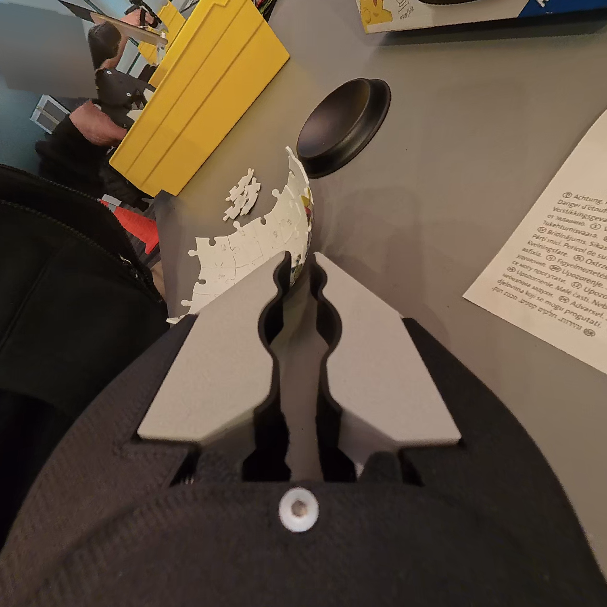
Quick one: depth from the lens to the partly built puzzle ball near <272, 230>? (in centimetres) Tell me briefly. It's roughly 24 cm from the lens.
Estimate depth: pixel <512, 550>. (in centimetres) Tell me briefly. 5 cm, roughly.
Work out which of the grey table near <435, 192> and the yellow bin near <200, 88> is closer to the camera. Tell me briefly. Should be the grey table.
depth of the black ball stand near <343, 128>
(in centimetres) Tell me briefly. The black ball stand near <343, 128> sits about 23 cm away.
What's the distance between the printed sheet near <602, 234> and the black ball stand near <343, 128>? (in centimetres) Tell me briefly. They're about 18 cm apart.
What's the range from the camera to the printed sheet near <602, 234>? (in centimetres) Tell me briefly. Close to 12 cm.
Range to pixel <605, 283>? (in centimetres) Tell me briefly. 11 cm, roughly.
